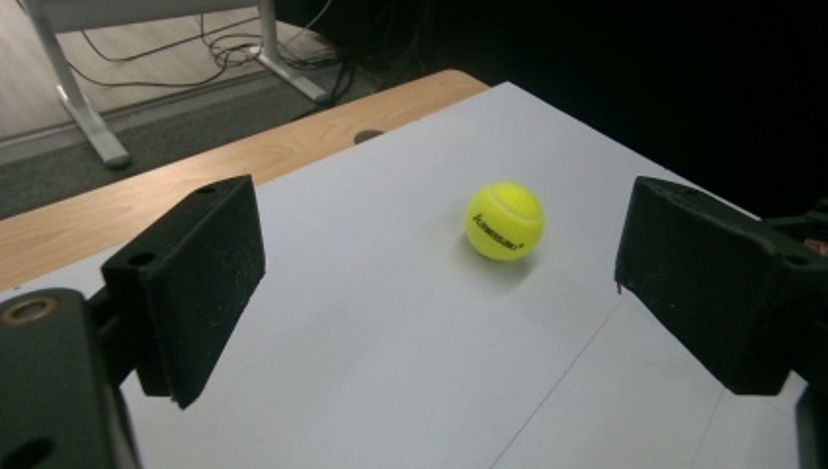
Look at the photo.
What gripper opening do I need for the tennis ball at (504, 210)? My estimate is 2.5 in.
